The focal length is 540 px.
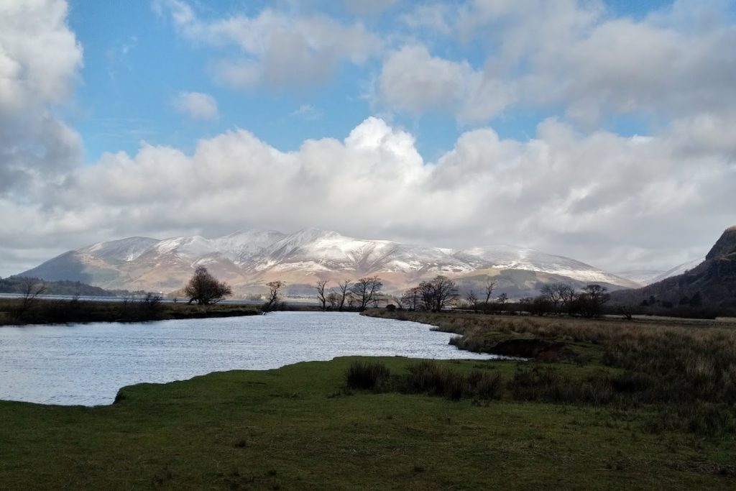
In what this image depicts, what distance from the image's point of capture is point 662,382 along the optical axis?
2328cm

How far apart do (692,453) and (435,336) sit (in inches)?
2311

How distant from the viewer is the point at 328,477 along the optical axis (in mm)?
10344

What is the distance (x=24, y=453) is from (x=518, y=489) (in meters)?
10.2

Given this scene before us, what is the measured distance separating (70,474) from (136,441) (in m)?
2.74

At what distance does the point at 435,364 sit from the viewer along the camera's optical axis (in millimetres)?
24031

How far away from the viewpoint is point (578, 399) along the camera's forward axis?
2008 cm

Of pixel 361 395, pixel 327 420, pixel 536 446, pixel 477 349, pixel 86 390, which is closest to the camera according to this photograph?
pixel 536 446

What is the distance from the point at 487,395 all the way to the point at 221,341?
38.7 m

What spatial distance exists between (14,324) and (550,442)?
7972 centimetres

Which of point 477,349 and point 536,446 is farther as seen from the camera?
point 477,349

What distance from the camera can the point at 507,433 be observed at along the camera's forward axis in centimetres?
1402

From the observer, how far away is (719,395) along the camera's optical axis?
776 inches

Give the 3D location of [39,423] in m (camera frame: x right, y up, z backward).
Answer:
(-8.66, -4.69, -14.22)

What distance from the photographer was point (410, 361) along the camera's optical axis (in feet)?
103

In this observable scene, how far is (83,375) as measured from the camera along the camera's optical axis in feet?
93.7

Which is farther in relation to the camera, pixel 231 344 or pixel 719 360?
pixel 231 344

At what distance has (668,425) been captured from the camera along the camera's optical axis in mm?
15102

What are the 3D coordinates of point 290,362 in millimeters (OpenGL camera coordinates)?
(-5140, -7794, -35938)

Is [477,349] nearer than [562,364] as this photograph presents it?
No

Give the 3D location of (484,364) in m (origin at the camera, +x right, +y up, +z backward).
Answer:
(6.58, -6.73, -30.45)

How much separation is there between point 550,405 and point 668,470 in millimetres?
7806

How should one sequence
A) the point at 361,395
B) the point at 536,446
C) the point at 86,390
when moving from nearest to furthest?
the point at 536,446, the point at 361,395, the point at 86,390
